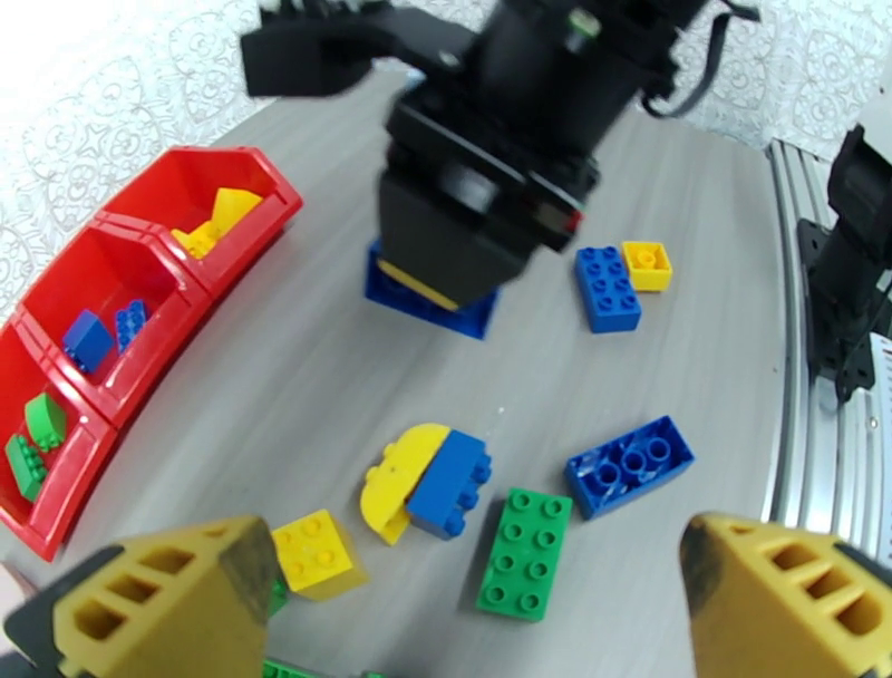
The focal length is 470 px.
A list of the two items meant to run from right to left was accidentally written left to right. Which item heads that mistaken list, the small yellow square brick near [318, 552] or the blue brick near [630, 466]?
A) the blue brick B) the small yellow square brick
B
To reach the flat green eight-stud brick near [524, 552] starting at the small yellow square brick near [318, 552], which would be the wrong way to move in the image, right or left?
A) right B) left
B
